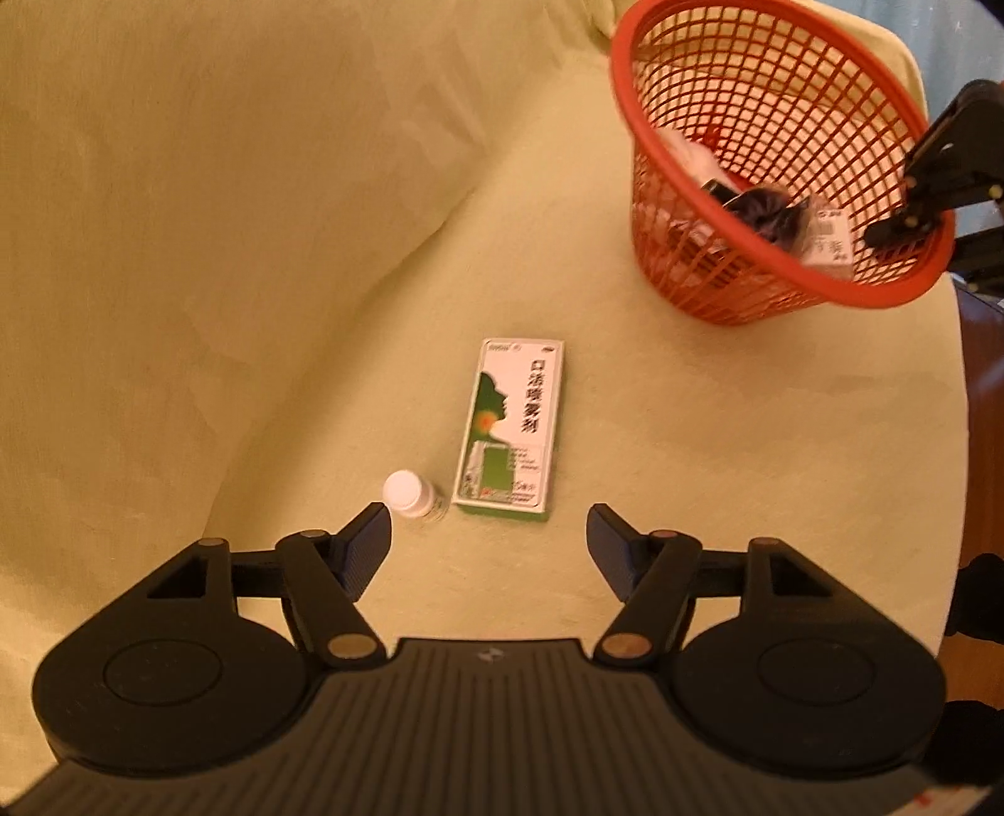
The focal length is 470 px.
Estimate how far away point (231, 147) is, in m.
0.18
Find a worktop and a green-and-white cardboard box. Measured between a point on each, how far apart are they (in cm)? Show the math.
Worktop: pixel (251, 282), depth ≈ 22.8 cm
Green-and-white cardboard box: pixel (511, 434), depth ≈ 26.2 cm
Offset across the image ≈ 16.6 cm
Depth offset = 26.2 − 22.8 = 3.4 cm
Straight-line distance = √(offset across the image² + depth offset²) = √(16.6² + 3.4²) = 16.9 cm
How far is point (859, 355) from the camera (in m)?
0.27
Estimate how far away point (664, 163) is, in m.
0.16
